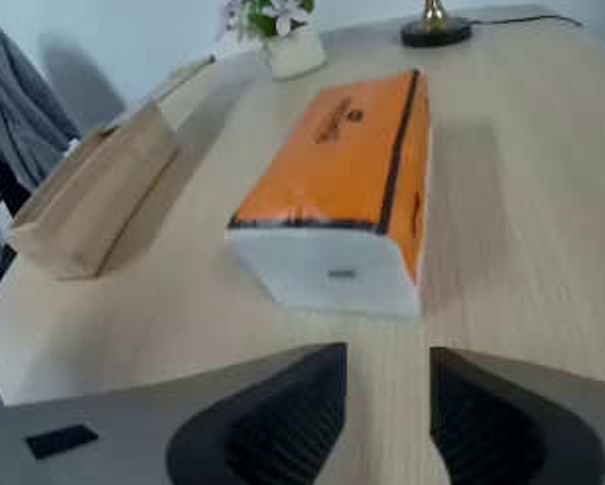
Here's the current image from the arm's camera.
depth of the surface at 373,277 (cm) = 13.4
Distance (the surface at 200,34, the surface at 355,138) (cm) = 87.7
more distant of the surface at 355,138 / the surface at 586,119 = surface at 586,119
